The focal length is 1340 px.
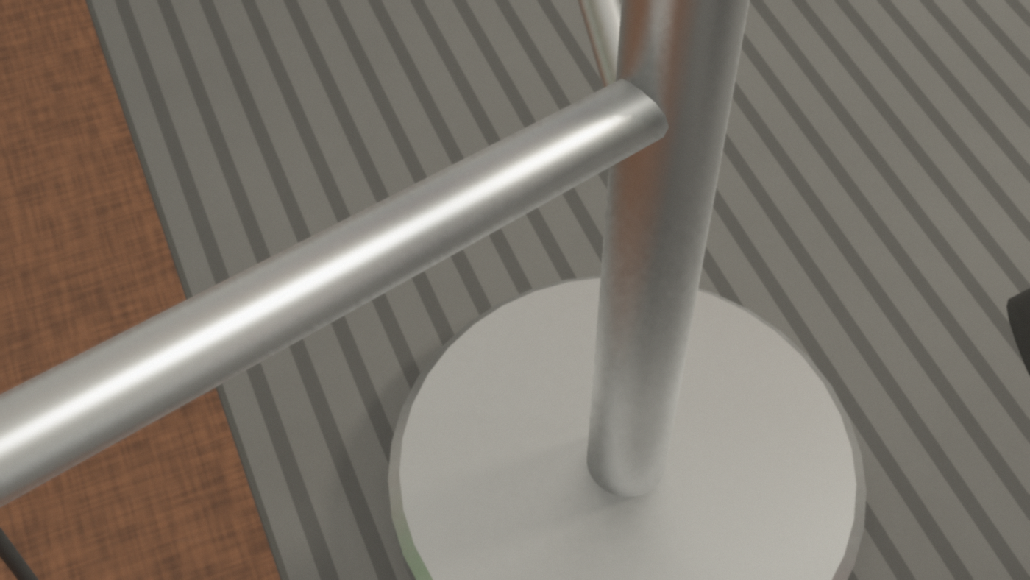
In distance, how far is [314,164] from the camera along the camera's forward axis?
402 mm

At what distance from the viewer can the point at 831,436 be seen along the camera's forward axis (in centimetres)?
33.1

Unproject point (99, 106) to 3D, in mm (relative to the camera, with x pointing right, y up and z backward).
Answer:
(-433, 191, -1400)

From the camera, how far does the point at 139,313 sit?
4.092 ft

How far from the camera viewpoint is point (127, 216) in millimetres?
1314

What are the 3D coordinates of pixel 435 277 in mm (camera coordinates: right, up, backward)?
(-22, 3, -377)

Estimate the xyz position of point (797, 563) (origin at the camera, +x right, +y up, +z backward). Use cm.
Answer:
(6.5, -6.3, -31.2)

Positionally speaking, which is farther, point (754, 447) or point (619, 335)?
point (754, 447)

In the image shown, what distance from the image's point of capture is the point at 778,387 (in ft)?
1.113

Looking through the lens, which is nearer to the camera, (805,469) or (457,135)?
(805,469)

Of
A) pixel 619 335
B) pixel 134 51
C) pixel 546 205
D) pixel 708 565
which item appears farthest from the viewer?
pixel 134 51

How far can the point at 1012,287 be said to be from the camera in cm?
37.4

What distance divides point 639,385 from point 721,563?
0.058 meters

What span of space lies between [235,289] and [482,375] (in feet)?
0.574

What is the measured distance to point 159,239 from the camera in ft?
4.258

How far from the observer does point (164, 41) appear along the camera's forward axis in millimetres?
432

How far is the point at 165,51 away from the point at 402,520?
0.191 m

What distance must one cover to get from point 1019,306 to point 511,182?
94 millimetres

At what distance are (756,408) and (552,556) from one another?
6.5 cm

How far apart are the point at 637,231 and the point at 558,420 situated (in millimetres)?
104

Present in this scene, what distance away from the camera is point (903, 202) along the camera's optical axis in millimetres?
392

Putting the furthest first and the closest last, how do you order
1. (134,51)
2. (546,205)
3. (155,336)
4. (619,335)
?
(134,51), (546,205), (619,335), (155,336)
